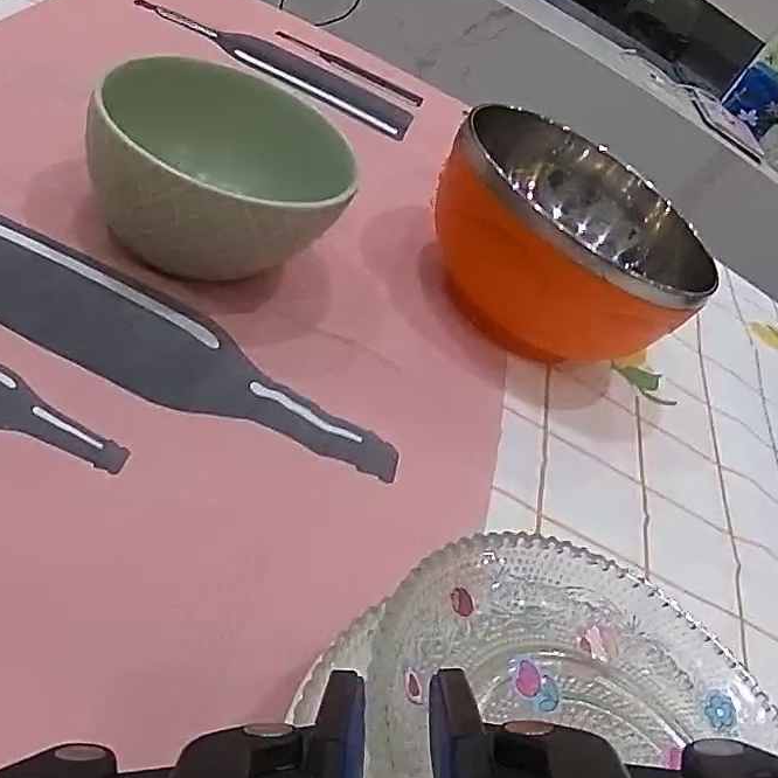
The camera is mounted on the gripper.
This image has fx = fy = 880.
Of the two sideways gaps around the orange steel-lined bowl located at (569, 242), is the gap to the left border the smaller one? no
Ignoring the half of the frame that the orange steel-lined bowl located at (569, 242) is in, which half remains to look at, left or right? left
